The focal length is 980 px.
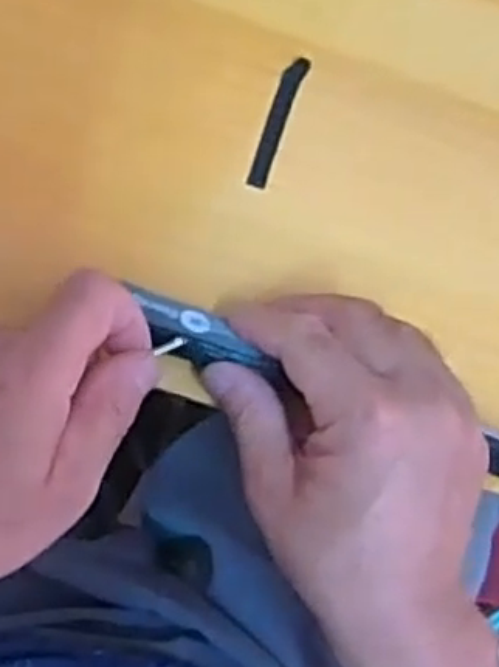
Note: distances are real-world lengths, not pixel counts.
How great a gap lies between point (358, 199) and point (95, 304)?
15.0 cm

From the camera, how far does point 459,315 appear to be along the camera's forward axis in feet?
1.476

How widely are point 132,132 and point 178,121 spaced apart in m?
0.021

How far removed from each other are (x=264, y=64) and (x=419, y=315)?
12.9cm

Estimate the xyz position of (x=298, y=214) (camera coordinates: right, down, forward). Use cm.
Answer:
(2.0, -5.2, 43.6)

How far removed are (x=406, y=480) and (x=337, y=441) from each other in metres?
0.027

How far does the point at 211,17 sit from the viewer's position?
0.426 meters

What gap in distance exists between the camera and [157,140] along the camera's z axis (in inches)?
16.57

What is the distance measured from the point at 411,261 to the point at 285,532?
0.483 ft

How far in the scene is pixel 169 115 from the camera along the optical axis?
42.2 centimetres

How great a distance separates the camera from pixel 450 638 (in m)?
0.352

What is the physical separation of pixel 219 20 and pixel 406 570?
241 millimetres

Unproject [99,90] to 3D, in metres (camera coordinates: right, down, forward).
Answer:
(-0.064, -0.102, 0.412)

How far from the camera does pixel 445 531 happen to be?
35.8 cm

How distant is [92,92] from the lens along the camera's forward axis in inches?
16.18

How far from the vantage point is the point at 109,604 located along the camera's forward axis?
1.481ft

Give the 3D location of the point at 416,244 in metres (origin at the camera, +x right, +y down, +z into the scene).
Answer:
(0.073, -0.039, 0.450)

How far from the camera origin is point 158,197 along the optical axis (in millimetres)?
423
